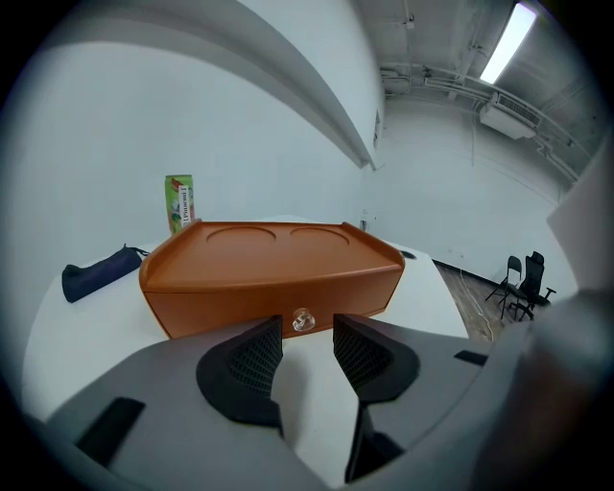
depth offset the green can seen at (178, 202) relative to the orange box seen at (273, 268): 10.4 cm.
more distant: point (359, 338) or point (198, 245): Point (198, 245).
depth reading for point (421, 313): 17.2 cm.
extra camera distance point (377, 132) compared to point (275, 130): 125.2 cm.
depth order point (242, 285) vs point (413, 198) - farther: Point (413, 198).
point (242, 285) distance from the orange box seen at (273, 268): 3.0 cm.
